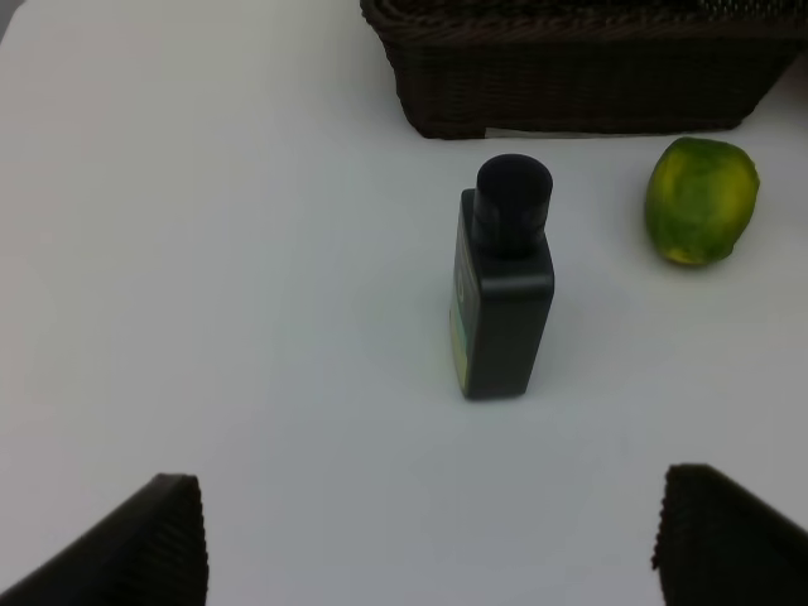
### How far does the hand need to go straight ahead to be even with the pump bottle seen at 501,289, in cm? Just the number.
20.8

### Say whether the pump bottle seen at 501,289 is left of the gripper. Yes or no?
No.

